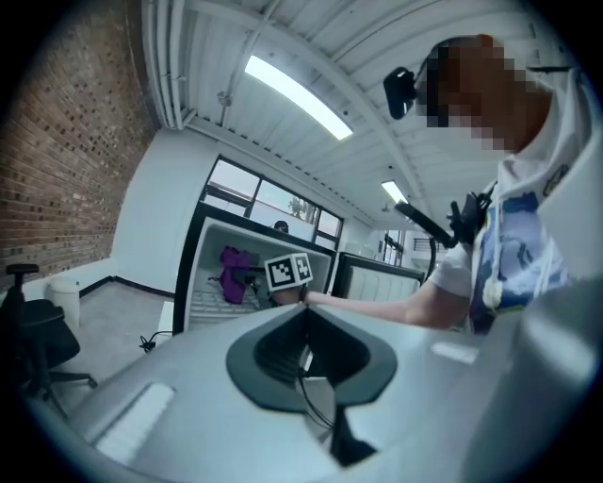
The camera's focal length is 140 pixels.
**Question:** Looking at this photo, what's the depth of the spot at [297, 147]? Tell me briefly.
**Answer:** Close to 2.04 m.

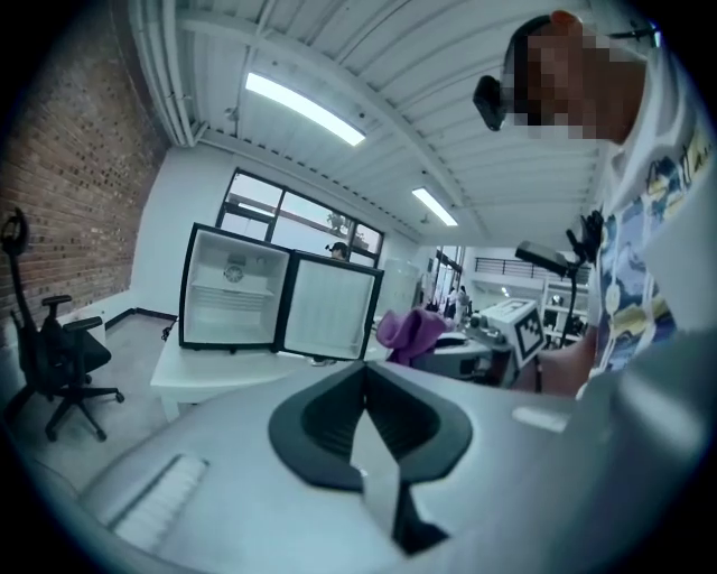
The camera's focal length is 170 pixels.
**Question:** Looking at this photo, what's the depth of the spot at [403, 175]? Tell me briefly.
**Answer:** Close to 2.16 m.

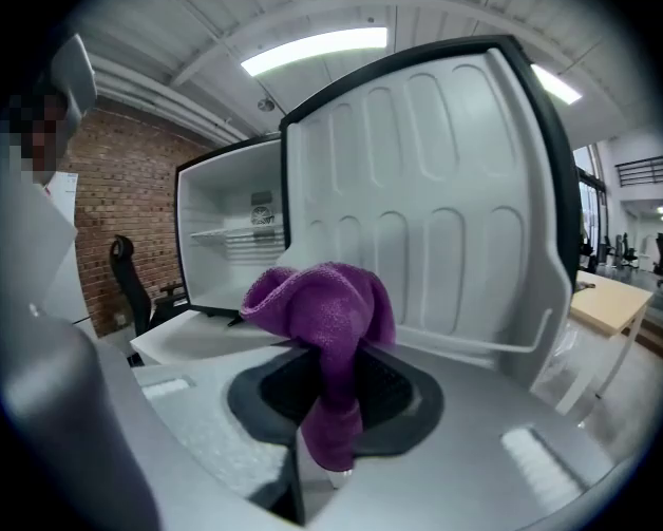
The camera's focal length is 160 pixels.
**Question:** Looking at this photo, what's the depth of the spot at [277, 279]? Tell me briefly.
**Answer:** Close to 0.11 m.

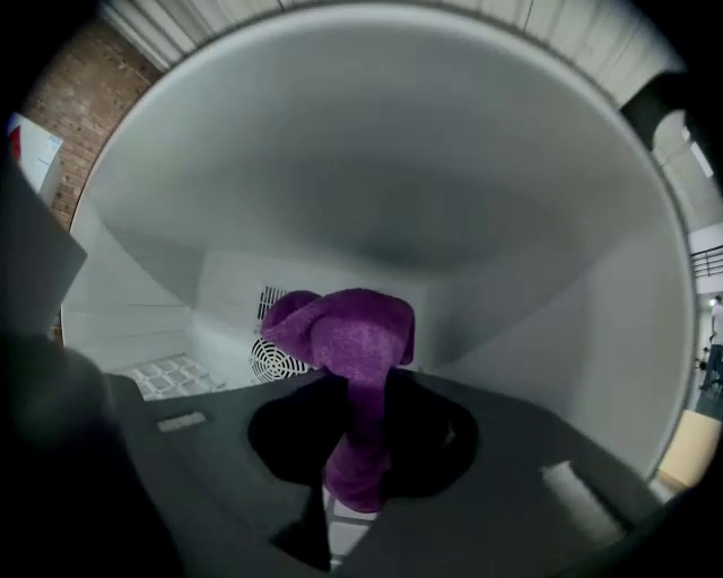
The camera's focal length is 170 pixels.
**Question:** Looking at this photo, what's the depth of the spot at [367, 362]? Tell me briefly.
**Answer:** Close to 0.09 m.

